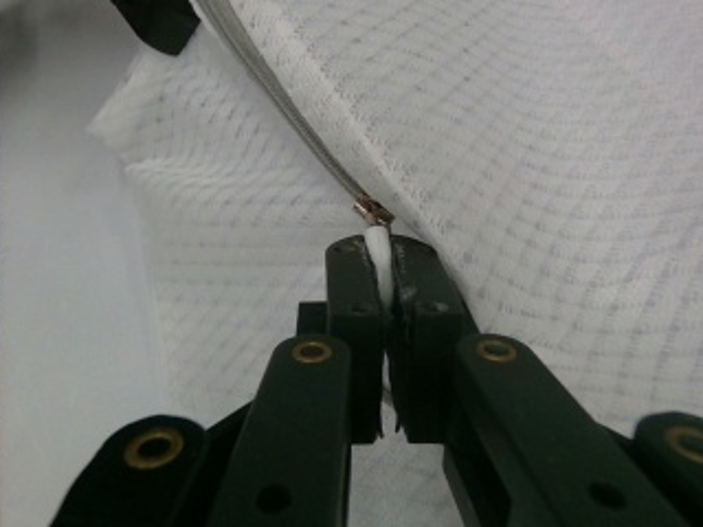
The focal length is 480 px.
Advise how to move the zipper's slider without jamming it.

Pull it smoothly along the line of the teeth while keeping the fabric flat and clear of the track.

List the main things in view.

A black two-fingered gripper, a white textured mesh fabric item, a grey zipper and its metal slider are in view, on a pale surface.

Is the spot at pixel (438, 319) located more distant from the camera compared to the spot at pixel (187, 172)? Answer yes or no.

No.

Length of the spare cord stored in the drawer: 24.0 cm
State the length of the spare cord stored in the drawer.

24.0 cm

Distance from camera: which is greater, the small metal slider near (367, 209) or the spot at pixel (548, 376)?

The small metal slider near (367, 209).

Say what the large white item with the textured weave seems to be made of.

Mesh-like fabric

